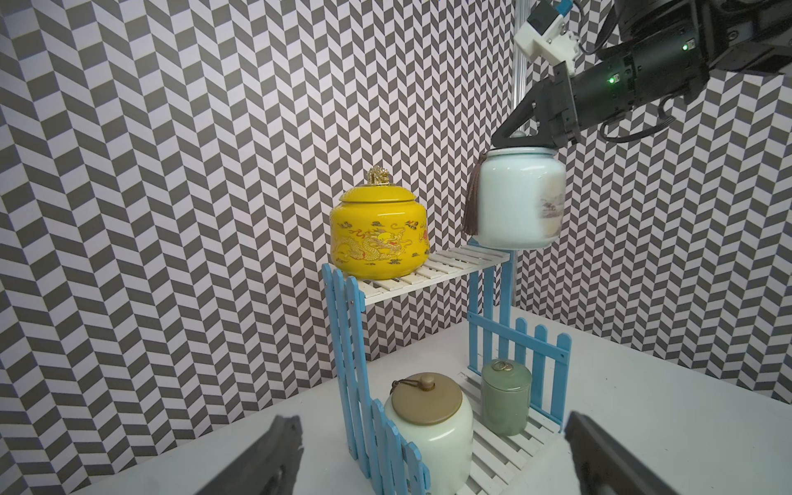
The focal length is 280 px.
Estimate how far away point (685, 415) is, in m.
0.491
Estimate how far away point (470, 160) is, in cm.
80.6
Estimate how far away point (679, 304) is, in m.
0.648
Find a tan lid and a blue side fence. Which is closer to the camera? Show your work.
Tan lid: pixel (427, 396), depth ≈ 38.6 cm
Blue side fence: pixel (383, 444), depth ≈ 32.2 cm
Depths: 32.2 < 38.6
Answer: blue side fence
